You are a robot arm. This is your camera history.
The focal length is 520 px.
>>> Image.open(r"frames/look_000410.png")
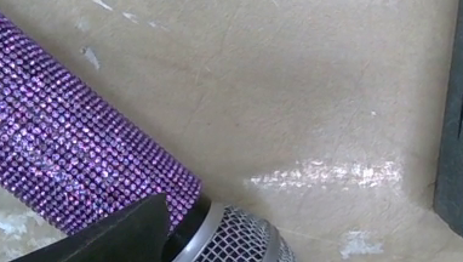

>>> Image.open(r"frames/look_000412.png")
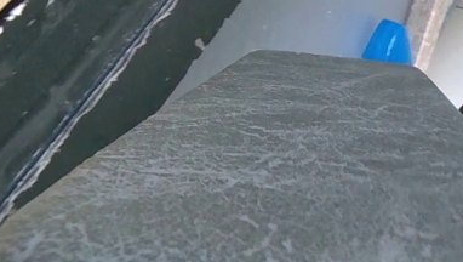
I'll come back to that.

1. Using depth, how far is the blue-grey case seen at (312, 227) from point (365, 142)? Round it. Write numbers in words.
three centimetres
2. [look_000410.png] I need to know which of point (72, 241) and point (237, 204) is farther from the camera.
point (237, 204)
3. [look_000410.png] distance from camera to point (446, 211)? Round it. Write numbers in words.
twenty-one centimetres
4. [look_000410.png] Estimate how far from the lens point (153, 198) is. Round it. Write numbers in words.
fifteen centimetres
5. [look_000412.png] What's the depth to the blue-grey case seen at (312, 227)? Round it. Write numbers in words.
six centimetres
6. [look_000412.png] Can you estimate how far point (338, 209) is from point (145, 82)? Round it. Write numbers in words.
twenty-eight centimetres
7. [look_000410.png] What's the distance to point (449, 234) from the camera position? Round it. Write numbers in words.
twenty-three centimetres
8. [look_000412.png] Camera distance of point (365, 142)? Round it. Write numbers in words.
eight centimetres
